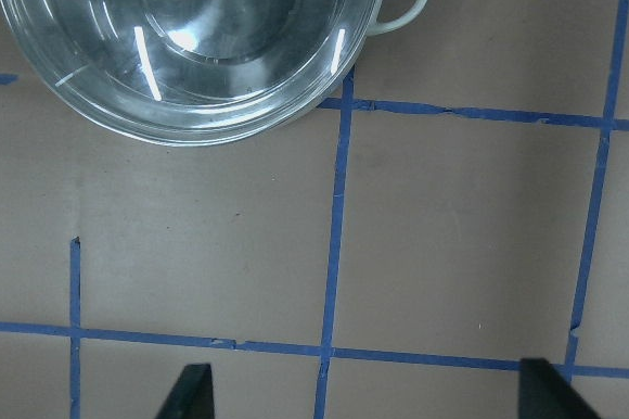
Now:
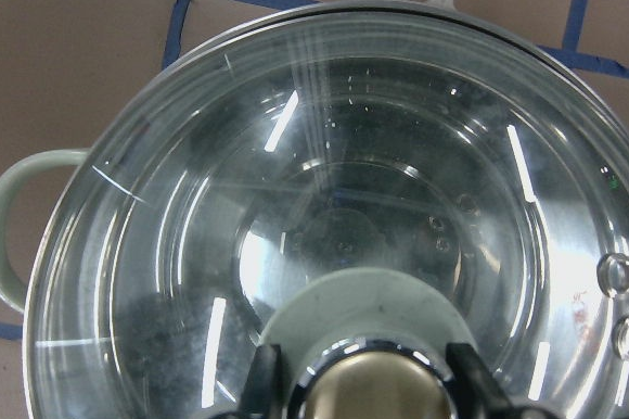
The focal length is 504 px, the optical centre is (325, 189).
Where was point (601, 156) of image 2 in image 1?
out of view
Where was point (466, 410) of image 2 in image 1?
on the gripper
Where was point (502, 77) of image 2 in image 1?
out of view
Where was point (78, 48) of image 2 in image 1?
out of view
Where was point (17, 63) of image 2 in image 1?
out of view
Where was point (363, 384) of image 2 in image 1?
out of view
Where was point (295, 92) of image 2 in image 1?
out of view
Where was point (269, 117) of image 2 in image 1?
out of view
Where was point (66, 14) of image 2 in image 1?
out of view
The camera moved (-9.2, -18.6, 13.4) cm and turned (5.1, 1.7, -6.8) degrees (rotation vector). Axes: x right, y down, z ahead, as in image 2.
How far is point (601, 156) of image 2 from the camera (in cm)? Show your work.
In image 1: out of view, so can't triangulate
Depth ≈ 18.7 cm
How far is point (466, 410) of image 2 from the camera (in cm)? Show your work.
In image 1: it moves with the camera, so can't triangulate
Depth ≈ 12.8 cm
